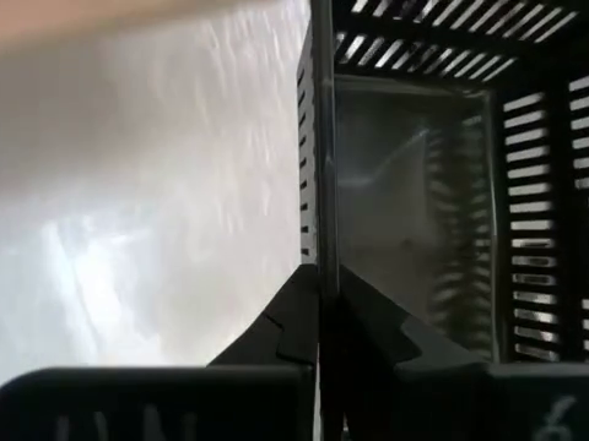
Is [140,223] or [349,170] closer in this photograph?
[349,170]

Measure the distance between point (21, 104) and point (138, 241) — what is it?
0.411ft

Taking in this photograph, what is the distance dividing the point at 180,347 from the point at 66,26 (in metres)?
0.249

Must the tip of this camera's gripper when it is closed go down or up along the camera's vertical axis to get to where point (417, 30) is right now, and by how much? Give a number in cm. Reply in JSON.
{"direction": "up", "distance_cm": 10.3}

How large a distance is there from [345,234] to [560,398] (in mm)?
156

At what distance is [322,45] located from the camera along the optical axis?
0.113 metres

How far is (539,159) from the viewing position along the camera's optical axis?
19.5cm

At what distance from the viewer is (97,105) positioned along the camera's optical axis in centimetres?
29.6

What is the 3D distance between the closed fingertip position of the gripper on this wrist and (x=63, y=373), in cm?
7.9

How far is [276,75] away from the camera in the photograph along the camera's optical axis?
331 mm

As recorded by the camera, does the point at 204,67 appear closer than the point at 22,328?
No

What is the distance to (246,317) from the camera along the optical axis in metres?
0.297

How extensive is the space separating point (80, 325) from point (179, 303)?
0.065m

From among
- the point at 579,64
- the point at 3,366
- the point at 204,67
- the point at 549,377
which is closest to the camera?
the point at 549,377

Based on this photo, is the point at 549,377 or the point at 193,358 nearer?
the point at 549,377

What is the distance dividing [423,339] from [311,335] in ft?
0.062

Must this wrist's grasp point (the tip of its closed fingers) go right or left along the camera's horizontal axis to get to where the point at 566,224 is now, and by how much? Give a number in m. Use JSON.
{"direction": "right", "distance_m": 0.112}

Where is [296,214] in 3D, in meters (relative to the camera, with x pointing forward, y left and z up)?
(0.320, -0.002, 0.004)

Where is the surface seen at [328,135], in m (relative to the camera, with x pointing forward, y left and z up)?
(0.106, -0.009, 0.022)

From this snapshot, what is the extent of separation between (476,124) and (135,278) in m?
0.237

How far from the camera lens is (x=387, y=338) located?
0.067 metres

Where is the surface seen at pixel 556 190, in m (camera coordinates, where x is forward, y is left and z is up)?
(0.187, -0.122, 0.014)

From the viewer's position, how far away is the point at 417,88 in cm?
21.2

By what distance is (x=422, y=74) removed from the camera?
0.674 feet

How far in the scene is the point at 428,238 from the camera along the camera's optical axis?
20.5 centimetres

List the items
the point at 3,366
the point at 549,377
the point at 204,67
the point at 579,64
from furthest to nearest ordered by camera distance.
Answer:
the point at 204,67 > the point at 3,366 > the point at 579,64 > the point at 549,377

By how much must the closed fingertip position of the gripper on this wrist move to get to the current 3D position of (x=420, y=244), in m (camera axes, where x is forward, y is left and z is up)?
(0.095, -0.051, 0.007)
